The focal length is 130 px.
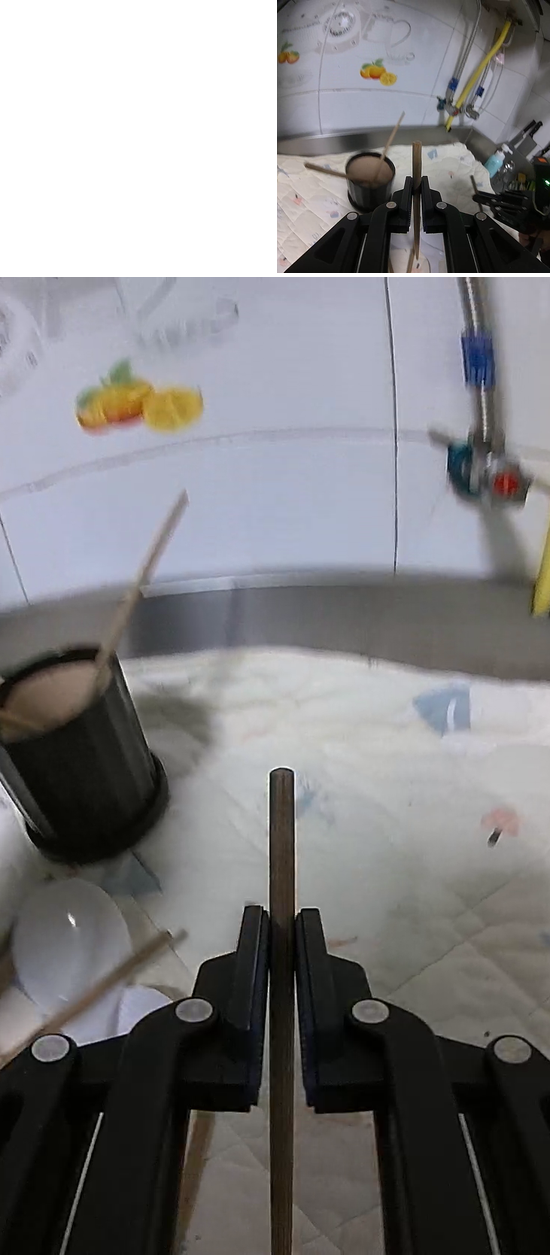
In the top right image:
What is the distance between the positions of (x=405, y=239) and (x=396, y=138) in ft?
0.945

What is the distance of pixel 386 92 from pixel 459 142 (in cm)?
43.2

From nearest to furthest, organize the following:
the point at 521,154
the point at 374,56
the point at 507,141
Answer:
the point at 374,56 < the point at 521,154 < the point at 507,141

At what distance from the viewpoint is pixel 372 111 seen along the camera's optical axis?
341 millimetres

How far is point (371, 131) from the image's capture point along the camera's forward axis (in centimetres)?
34.5

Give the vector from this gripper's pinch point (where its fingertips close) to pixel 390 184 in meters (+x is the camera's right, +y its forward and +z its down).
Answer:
(-0.049, 0.109, 0.048)

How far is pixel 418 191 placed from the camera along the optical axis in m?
0.111

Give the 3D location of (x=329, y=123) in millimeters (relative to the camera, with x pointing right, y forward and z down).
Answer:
(-220, 290, -39)

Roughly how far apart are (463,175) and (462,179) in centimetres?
2.2

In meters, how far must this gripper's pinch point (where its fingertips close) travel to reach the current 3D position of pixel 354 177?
0.151

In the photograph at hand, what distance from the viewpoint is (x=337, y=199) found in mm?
253

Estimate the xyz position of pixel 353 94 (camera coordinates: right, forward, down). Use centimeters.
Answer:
(-15.0, 28.6, -10.6)

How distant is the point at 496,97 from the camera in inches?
19.34

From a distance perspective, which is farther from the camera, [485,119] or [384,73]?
[485,119]

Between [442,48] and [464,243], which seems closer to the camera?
[464,243]

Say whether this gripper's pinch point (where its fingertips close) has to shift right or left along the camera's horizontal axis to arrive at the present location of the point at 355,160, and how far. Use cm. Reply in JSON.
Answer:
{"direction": "left", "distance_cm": 13.2}

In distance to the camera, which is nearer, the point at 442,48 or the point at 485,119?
the point at 442,48

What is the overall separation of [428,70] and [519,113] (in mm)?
546

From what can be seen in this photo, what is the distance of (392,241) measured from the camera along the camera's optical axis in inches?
8.17

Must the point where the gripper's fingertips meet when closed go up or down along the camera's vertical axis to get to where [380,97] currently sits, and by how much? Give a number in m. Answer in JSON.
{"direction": "up", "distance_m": 0.148}

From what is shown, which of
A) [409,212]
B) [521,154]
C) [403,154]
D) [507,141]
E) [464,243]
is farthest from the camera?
[507,141]

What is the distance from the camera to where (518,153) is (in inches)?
21.95

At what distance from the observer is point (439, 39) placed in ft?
0.965

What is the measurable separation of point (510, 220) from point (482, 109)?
560mm

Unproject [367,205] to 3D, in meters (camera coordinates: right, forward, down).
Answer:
(-0.100, 0.235, 0.146)

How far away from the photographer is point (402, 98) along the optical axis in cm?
36.5

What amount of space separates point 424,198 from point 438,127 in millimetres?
420
